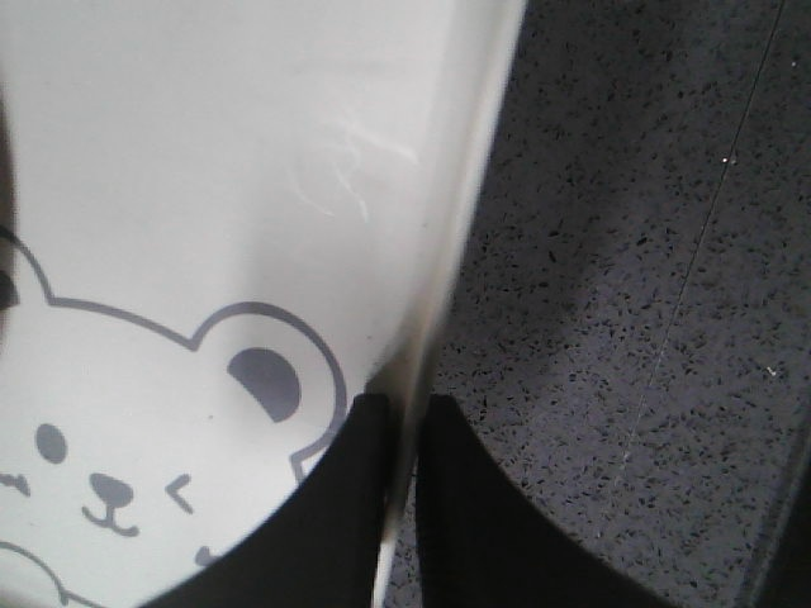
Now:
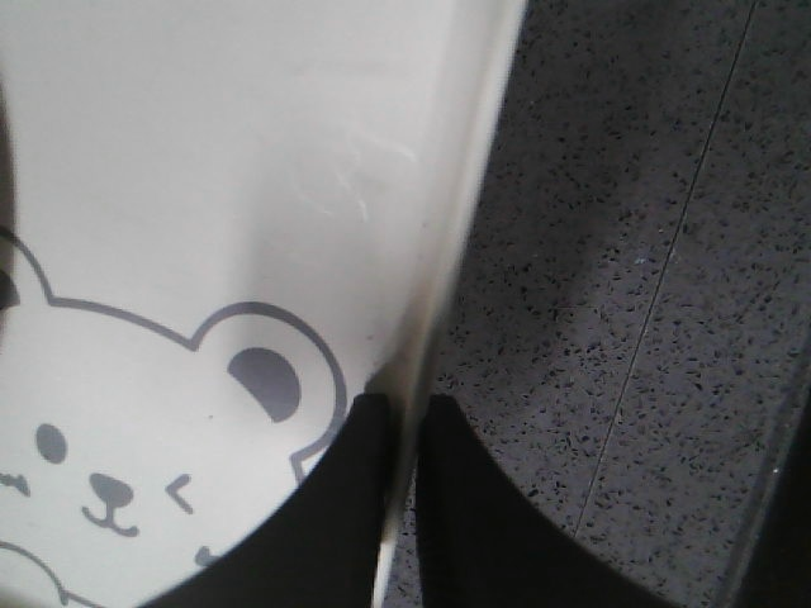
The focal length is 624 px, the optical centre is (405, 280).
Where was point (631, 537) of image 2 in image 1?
[744, 283]
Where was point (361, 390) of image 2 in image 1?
moved
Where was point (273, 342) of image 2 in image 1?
moved
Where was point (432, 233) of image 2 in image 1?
moved
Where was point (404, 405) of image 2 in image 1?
on the gripper
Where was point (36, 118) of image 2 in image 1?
out of view
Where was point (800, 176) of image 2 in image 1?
out of view
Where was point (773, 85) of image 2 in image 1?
out of view
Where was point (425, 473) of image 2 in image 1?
on the gripper
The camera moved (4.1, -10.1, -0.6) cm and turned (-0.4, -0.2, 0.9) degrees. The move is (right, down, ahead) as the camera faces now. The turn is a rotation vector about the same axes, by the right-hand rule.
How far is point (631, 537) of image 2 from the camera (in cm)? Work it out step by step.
Match in image 1: (744, 283)
Lens distortion: small
Without the rotation = (744, 283) rotated by (0.4, 0.2, -0.9) degrees = (747, 273)
Disparity in y = 273 - 537 = -264 px
Pixels from centre = 273 - 280 = -7 px
Depth = (focal length × move down - pixels from centre × move ahead) / disparity = (624 × (-10.1) - (-7) × (-0.6)) / (-264) = (-6302.4 - 4.2) / (-264) = -6306.6 / (-264) = 23.9 cm
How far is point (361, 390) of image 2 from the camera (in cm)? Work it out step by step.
Match in image 1: it moved, so can't triangulate
Depth by eye ≈ 13.0 cm
